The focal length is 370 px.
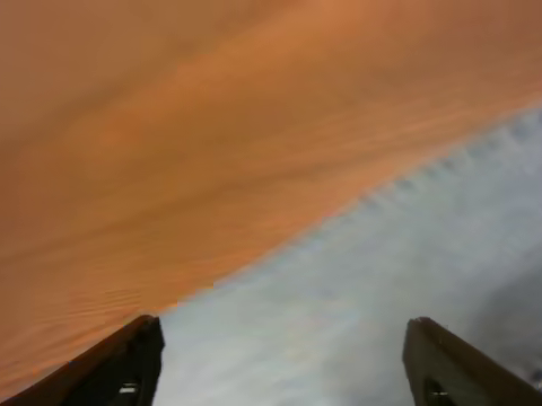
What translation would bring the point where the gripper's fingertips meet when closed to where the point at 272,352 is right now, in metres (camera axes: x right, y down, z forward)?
(-0.001, 0.074, 0.170)

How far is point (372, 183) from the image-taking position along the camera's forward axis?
0.839 feet

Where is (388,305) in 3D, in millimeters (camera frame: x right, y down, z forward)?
(76, 66, 233)

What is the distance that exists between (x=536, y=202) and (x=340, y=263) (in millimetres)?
124

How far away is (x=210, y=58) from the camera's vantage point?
360 mm

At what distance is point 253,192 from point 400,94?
0.442 feet

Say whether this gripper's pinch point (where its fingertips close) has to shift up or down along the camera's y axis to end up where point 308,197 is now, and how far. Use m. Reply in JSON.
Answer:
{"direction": "up", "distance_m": 0.038}

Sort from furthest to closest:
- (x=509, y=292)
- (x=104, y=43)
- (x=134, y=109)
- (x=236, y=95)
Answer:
(x=134, y=109), (x=104, y=43), (x=236, y=95), (x=509, y=292)

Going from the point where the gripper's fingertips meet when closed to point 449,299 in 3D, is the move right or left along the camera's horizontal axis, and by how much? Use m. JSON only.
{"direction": "right", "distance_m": 0.105}

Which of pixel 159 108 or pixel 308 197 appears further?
pixel 159 108

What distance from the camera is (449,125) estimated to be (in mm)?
238

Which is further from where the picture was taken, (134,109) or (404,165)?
(134,109)

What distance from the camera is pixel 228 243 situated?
0.30m

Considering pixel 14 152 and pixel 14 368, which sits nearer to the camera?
pixel 14 368

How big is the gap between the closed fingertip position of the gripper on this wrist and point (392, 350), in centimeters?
16.1

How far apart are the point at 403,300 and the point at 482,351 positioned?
5.0cm

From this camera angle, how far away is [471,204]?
0.22 metres

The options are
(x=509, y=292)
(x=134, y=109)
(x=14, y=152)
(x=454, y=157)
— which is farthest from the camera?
(x=14, y=152)

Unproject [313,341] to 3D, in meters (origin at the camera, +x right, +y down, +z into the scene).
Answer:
(0.029, 0.095, 0.252)

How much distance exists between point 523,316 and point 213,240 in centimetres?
22.3

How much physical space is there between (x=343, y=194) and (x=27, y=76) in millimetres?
366

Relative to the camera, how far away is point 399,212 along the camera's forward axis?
0.24 metres

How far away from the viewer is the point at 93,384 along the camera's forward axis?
64mm

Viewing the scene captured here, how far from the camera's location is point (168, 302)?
322 mm

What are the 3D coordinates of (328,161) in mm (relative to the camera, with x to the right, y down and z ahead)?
(43, -31, 276)

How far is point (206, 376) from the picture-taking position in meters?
0.29

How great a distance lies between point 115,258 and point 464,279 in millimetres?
309
